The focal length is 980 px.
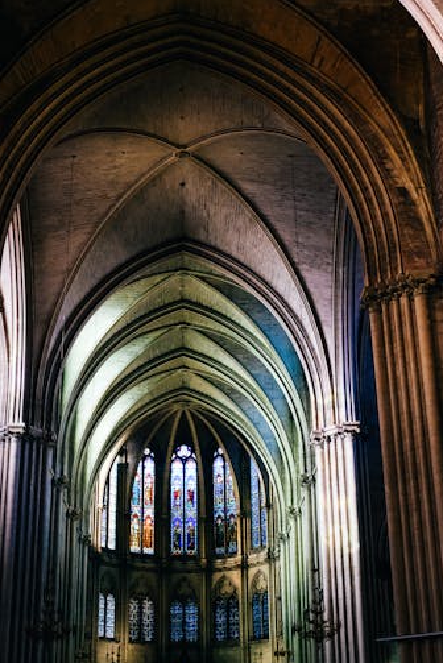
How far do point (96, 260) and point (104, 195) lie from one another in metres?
2.19

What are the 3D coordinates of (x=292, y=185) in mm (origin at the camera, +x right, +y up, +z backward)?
(1638, 3402, -22840)

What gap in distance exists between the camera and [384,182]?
1712 cm

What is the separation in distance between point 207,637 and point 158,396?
33.3ft

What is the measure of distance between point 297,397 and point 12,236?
10383 mm

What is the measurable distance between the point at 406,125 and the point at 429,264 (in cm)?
266

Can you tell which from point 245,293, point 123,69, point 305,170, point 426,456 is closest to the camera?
point 426,456

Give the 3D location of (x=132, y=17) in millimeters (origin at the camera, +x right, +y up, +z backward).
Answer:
(-1674, 5912, -18316)

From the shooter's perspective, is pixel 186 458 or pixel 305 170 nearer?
pixel 305 170

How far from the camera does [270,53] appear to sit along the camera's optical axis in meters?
18.3

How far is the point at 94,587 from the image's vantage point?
3738cm

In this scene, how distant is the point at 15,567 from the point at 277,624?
1675 cm

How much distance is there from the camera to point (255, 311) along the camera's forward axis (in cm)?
2860

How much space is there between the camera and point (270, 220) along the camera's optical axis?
933 inches

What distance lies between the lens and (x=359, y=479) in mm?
22831

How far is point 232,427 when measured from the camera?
38.0 m

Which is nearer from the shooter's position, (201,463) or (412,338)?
(412,338)

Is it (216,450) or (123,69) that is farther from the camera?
(216,450)

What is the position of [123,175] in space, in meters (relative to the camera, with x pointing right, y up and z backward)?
(-2.31, 3.66, -22.99)

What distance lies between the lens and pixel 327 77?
17888mm

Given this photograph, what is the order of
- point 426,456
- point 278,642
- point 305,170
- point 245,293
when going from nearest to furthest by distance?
point 426,456, point 305,170, point 245,293, point 278,642

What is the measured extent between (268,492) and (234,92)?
2147 centimetres

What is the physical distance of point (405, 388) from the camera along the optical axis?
1559 centimetres
